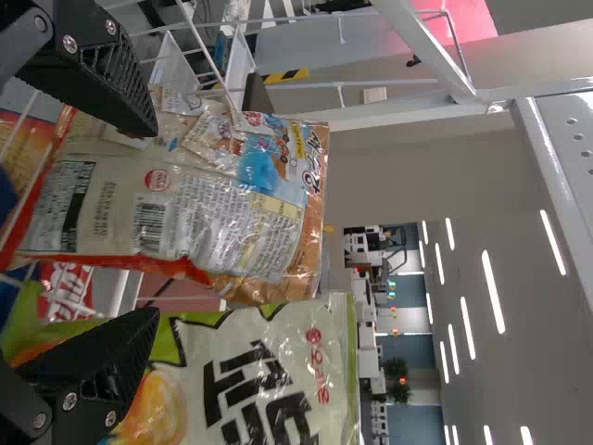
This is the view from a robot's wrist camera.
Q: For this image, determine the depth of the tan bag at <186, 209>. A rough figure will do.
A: 223 mm or so.
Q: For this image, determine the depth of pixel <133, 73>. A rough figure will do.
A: 133 mm or so.
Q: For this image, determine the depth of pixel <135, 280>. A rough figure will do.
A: 322 mm or so.
